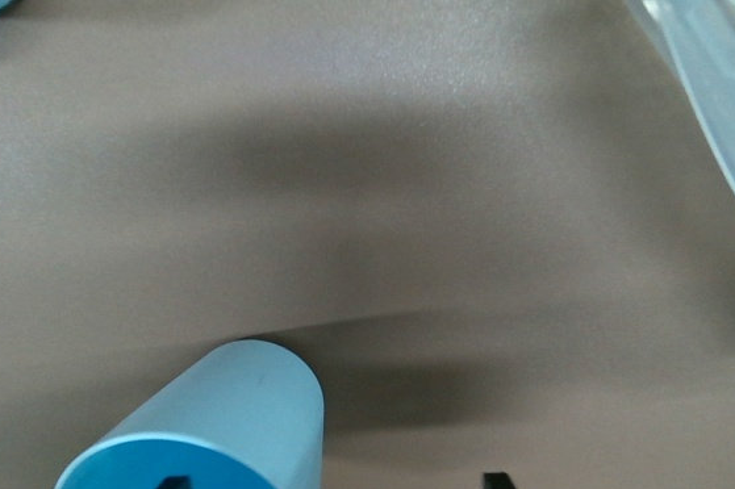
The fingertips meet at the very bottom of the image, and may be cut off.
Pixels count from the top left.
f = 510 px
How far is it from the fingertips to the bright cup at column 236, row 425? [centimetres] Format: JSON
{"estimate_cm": 3.9}
